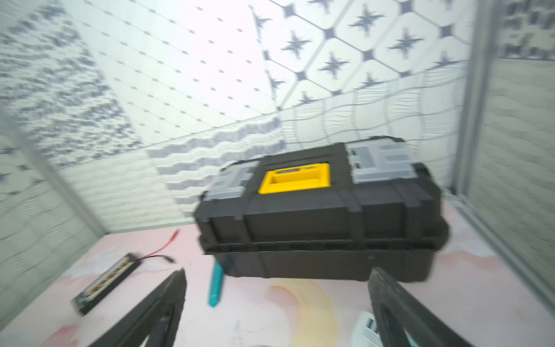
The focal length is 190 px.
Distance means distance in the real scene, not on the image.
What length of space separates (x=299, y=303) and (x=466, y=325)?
0.235m

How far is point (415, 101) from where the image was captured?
42.4 centimetres

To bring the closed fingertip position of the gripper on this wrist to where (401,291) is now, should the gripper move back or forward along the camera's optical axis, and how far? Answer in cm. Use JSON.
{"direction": "back", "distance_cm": 1.9}

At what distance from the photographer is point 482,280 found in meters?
0.301

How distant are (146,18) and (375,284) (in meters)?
0.581

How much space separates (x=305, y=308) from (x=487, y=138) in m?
0.481

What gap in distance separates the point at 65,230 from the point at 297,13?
3.213 ft

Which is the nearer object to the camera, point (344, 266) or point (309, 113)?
point (344, 266)

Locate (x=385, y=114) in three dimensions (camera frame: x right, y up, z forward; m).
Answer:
(0.252, 0.118, 0.442)

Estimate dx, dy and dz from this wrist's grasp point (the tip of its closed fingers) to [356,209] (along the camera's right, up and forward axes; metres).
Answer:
(0.112, 0.000, 0.173)

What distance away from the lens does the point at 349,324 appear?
0.994ft

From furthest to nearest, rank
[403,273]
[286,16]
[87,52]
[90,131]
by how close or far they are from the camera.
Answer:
[90,131], [87,52], [286,16], [403,273]

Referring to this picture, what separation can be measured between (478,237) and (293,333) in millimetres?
369

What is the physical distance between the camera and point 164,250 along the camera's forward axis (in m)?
0.575

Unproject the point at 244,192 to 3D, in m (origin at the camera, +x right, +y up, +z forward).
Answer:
(-0.057, -0.039, 0.361)

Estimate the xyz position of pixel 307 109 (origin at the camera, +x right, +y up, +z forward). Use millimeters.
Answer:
(78, 132, 460)

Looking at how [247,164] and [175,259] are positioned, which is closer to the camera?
[247,164]

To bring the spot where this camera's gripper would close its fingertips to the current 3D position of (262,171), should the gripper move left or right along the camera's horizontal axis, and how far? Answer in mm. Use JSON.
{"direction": "left", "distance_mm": 28}

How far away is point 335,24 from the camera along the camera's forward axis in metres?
0.380

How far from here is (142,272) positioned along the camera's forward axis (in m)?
0.527

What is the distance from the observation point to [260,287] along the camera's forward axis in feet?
1.298

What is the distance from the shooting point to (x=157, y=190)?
0.649 metres

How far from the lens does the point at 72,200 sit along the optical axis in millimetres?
717

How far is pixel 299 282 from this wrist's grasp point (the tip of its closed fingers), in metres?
0.330

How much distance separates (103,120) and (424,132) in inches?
33.31

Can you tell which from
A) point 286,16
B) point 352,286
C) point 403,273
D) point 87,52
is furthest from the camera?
point 87,52

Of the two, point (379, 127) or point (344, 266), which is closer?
point (344, 266)
